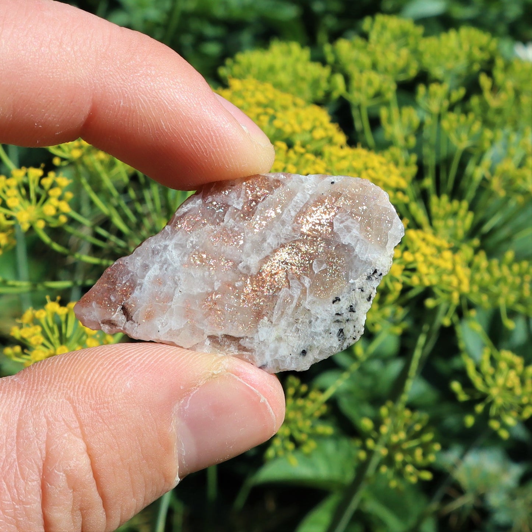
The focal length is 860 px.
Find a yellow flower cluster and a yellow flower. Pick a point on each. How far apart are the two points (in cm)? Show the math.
Yellow flower cluster: pixel (343, 165), depth ≈ 22.4 cm
Yellow flower: pixel (283, 115), depth ≈ 23.4 cm
Offset across the image ≈ 2.1 cm
Depth offset = 23.4 - 22.4 = 1.0 cm
Total distance = sqrt(offset across the image^2 + depth offset^2) = sqrt(2.1^2 + 1.0^2) = 2.3 cm
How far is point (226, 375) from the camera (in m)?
0.18
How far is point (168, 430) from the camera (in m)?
0.18
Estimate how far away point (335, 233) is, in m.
0.19
